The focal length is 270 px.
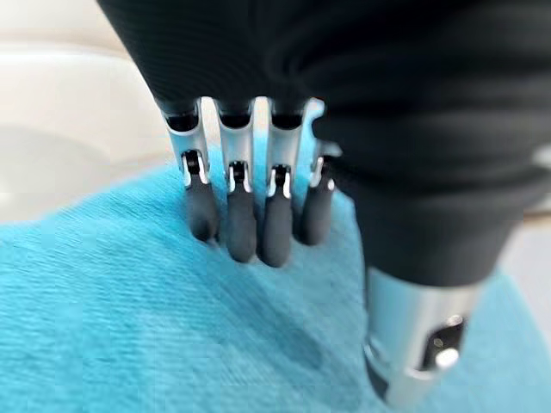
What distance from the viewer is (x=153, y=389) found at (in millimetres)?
93

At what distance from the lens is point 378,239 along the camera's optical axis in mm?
64

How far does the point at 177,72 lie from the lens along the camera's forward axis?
0.08 metres

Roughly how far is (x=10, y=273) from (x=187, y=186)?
0.08 meters

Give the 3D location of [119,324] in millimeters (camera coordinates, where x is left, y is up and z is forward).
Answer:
(63, -40, 106)

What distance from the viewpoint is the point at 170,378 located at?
3.78 inches

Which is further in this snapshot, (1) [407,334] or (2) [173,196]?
(2) [173,196]

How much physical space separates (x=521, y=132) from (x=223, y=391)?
110mm

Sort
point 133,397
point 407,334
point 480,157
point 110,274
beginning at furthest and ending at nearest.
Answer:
point 110,274, point 133,397, point 407,334, point 480,157

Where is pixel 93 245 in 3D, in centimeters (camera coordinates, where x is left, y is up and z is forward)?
(8.6, -1.1, 12.5)

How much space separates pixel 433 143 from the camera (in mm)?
47

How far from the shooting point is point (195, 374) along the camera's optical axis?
9.8 centimetres

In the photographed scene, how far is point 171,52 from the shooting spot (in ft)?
0.23

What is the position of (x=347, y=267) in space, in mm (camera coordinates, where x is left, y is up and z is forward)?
(-34, -23, 138)

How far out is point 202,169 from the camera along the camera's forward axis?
13.2 centimetres

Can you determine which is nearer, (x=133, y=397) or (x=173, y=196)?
(x=133, y=397)

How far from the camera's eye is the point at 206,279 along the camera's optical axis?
0.406 ft

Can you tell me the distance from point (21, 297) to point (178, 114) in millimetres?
96

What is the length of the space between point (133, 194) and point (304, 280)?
0.332ft

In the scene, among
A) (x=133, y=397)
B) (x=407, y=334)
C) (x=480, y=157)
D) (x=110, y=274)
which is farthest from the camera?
(x=110, y=274)

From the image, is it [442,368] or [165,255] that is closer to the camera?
[442,368]

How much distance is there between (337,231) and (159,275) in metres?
0.09
